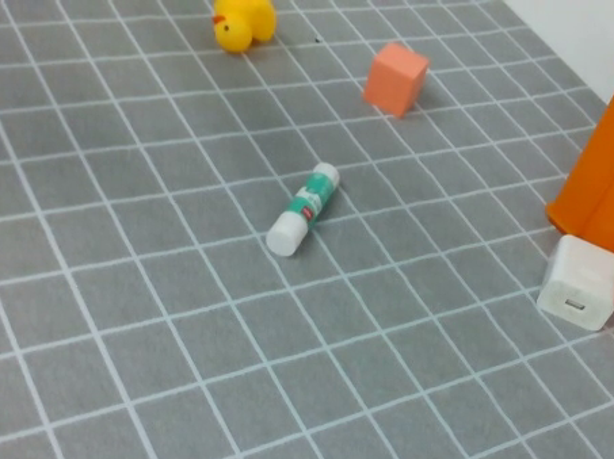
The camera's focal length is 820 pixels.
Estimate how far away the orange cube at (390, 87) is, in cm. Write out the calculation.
Real size ≈ 4.8 cm
Edges: (381, 107), (409, 51)
Size in the image = √((409 − 381)² + (107 − 51)²) = 63 px
Distance = focal length × real size ÷ size in the image = 820 × 4.8 ÷ 63 = 62.5 cm
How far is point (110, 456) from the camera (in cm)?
40.7
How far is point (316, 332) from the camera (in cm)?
48.5
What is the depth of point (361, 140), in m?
0.61
